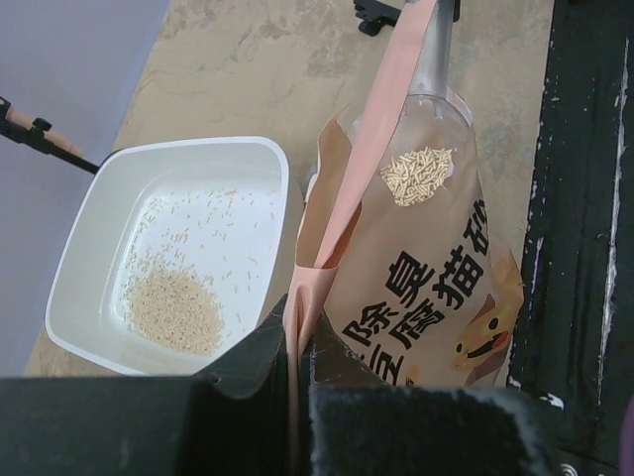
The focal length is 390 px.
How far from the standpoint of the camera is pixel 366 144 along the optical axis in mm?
94

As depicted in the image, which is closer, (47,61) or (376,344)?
(376,344)

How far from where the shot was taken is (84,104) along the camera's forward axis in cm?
70.2

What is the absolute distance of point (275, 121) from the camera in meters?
0.533

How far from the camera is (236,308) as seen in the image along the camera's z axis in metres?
0.460

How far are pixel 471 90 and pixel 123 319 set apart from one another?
539 millimetres

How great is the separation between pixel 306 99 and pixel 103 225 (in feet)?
1.153

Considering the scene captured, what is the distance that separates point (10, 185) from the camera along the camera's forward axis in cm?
61.5

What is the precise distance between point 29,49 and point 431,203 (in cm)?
75.6

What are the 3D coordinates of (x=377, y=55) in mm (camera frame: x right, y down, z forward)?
(69, -235, 486)

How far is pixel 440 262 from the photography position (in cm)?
17.7

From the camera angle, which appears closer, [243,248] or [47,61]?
[243,248]

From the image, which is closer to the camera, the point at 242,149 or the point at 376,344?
the point at 376,344

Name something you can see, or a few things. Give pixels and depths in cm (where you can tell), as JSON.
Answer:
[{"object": "orange-pink litter bag", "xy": [436, 288], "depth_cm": 17.7}, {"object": "clear scoop", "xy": [428, 110]}]

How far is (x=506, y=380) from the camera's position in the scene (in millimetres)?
312

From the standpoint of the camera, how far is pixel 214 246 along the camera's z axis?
508mm

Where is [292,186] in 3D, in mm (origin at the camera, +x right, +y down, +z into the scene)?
(-31, -55, 395)

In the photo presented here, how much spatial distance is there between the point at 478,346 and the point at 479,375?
0.029 metres
